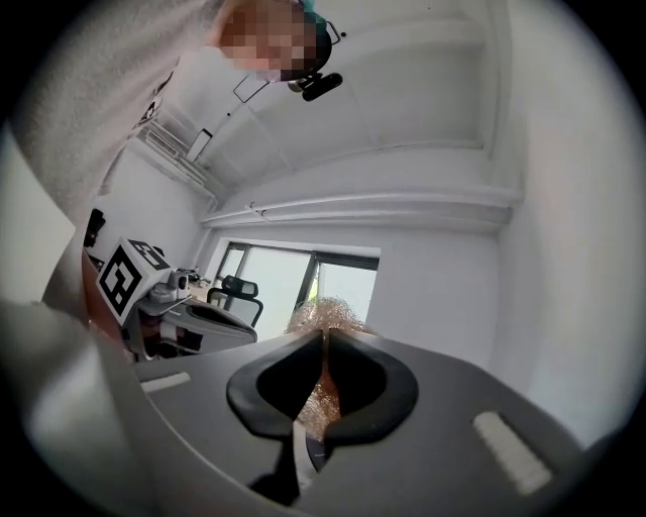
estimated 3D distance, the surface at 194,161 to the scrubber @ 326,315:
4780 millimetres
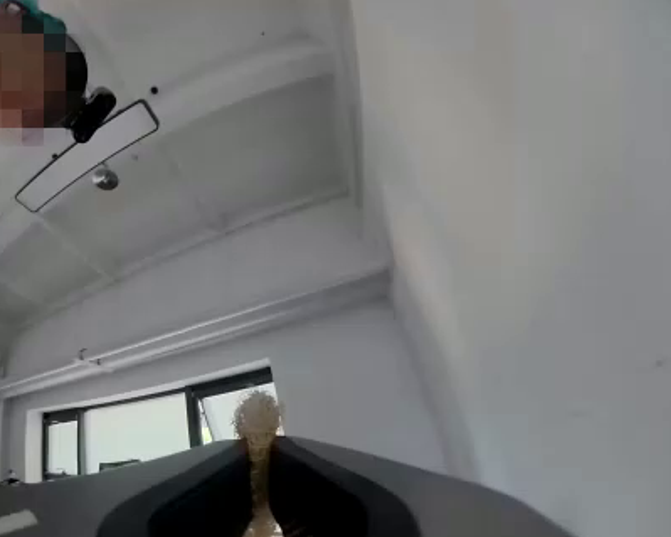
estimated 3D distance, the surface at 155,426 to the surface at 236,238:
2205 millimetres
